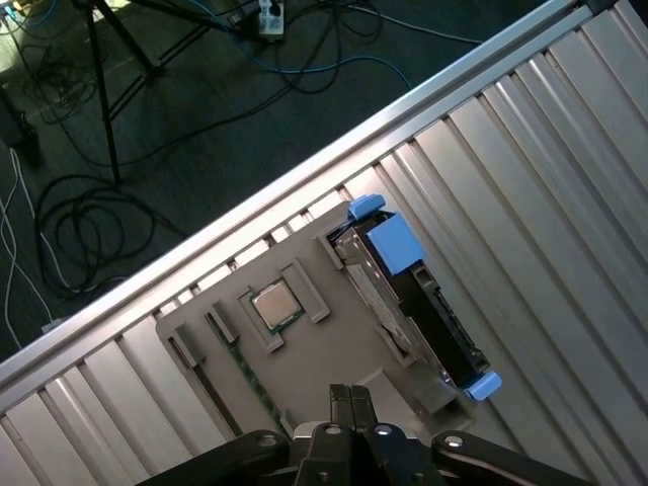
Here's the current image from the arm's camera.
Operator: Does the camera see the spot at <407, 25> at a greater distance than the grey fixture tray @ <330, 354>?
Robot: yes
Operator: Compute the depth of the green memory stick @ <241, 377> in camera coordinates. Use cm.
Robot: 35 centimeters
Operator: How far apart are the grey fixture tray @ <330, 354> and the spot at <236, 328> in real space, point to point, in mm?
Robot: 85 millimeters
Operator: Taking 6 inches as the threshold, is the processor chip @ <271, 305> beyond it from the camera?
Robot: yes
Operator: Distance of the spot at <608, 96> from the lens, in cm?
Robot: 38 centimeters
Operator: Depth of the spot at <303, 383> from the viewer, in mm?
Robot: 349 millimeters
